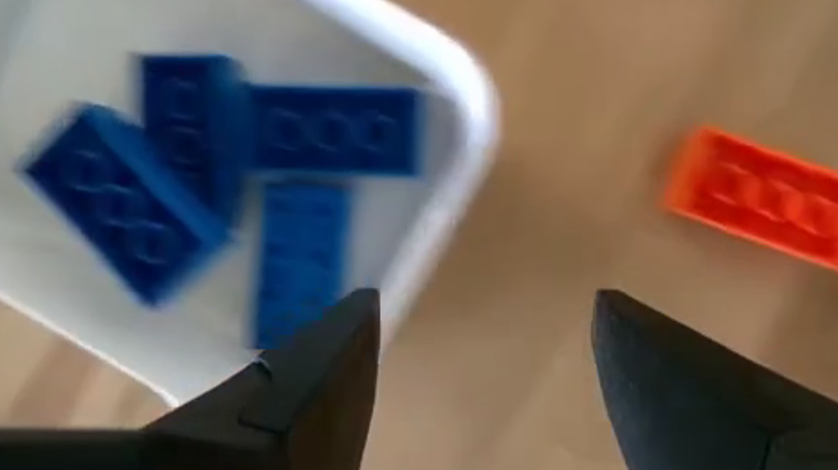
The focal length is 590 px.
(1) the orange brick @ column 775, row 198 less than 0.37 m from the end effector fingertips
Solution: yes
